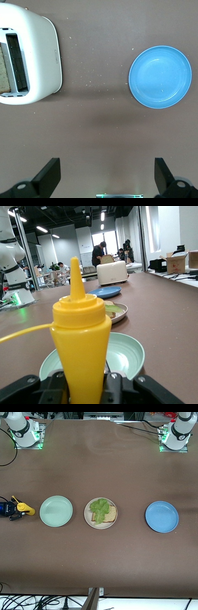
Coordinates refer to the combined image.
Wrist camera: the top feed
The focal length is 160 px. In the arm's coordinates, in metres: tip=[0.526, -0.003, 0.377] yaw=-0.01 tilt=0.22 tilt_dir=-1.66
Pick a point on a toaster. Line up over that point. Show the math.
Toaster: at (38, 54)
Spot straight below the gripper: (116, 84)
Gap right in the picture ≈ -0.175 m
Gap up in the picture ≈ 0.105 m
Picture right, in the arm's axes = (cos(yaw), sin(yaw)) = (cos(-0.01), sin(-0.01)) = (1.000, -0.010)
Picture up, in the arm's axes = (-sin(yaw), cos(yaw)) = (0.010, 1.000)
Move = gap right · picture right + gap up · picture up = -0.175 · (1.000, -0.010) + 0.105 · (0.010, 1.000) = (-0.174, 0.107) m
New position = tip + move = (0.526, -0.003) + (-0.174, 0.107) = (0.352, 0.104) m
Distance to move = √((-0.174)² + 0.107²) = 0.204 m
Already lined up (within 0.02 m)? 0.204 ≥ 0.02, so no
